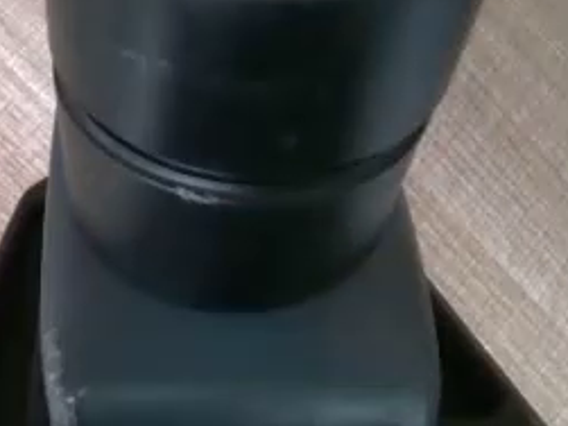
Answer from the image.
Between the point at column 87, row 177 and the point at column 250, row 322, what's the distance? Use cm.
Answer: 2.1 cm
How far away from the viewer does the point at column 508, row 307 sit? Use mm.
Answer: 223 mm
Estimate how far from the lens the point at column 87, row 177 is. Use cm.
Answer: 6.6 cm
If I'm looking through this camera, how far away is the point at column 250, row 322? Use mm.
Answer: 73 mm
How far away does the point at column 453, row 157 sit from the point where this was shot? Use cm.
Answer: 21.6 cm
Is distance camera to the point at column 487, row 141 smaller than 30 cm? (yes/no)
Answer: Yes
